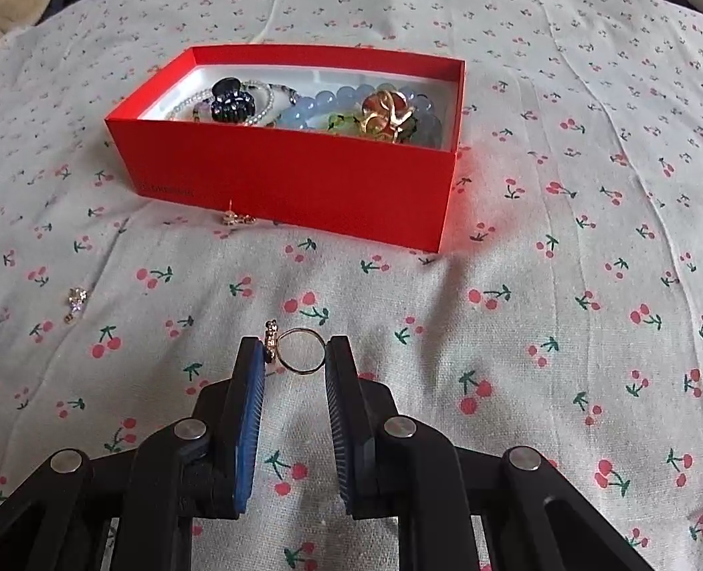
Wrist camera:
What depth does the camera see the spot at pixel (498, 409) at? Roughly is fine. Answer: roughly 14cm
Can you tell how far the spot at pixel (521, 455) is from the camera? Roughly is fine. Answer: roughly 7cm
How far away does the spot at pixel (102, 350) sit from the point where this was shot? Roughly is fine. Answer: roughly 16cm
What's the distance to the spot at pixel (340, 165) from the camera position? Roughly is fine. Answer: roughly 17cm
